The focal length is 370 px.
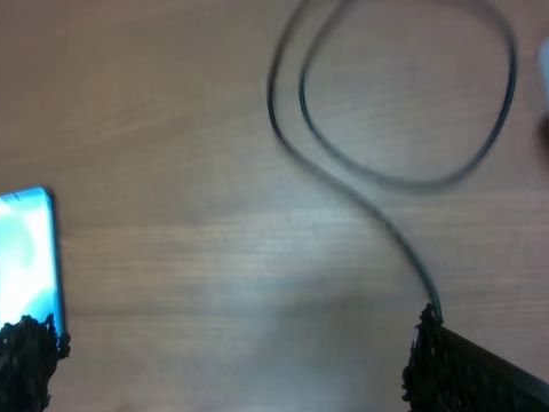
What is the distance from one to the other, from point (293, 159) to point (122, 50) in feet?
0.709

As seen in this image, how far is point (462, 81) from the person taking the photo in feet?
1.092

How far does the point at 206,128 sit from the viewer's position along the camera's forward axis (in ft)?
1.157

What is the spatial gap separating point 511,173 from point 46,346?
346 mm

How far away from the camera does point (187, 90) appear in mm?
360

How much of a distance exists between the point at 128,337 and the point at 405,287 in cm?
25.1

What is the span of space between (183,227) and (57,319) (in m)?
0.153

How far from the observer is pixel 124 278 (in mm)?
344

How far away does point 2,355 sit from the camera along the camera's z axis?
69mm

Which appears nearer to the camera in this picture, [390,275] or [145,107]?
[390,275]

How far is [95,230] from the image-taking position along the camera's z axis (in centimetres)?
35.2

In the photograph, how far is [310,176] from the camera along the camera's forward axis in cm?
33.6

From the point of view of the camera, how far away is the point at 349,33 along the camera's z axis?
0.349m

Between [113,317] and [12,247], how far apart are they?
13.2 cm

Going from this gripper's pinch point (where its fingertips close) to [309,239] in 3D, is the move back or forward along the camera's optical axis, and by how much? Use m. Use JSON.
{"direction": "forward", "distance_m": 0.236}

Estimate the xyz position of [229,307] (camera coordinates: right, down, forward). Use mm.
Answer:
(-41, 91, 330)

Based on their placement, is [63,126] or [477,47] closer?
[477,47]

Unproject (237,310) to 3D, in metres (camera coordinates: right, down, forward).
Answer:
(-0.034, 0.093, 0.329)

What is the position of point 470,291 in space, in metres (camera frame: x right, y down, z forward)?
(0.155, 0.068, 0.312)

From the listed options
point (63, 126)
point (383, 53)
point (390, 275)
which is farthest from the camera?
point (63, 126)

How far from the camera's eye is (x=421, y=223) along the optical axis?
32.2 cm

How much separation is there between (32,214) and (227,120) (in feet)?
0.721

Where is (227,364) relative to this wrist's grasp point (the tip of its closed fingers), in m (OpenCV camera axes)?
(-0.032, 0.105, 0.230)

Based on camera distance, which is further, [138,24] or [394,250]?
[138,24]

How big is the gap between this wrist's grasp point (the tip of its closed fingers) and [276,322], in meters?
0.240

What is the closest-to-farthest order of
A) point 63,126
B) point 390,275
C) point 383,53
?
1. point 390,275
2. point 383,53
3. point 63,126

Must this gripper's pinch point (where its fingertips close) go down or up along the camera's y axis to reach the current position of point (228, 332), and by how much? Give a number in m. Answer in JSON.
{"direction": "down", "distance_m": 0.078}
